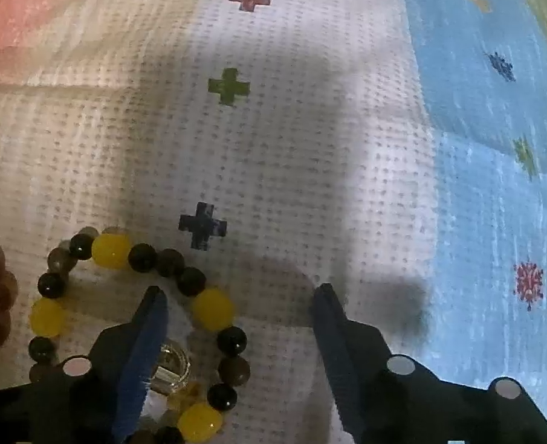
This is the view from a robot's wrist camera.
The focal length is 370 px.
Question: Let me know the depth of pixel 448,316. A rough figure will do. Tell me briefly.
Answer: Judging by eye, pixel 448,316 is 124 mm from the camera.

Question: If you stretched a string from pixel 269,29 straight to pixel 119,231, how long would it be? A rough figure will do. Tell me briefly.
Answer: The 3D distance between pixel 269,29 and pixel 119,231 comes to 107 mm.

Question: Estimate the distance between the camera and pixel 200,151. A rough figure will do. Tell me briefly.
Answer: The depth at pixel 200,151 is 130 mm.

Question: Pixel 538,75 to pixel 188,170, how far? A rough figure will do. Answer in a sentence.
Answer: The segment joining pixel 538,75 and pixel 188,170 has a length of 210 mm.

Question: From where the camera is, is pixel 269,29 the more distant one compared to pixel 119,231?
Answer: Yep.

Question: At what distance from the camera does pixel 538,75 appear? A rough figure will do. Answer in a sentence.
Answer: In this image, the depth of pixel 538,75 is roughly 171 mm.

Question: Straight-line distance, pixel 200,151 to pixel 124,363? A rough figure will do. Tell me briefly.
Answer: As the crow flies, pixel 200,151 to pixel 124,363 is 80 mm.

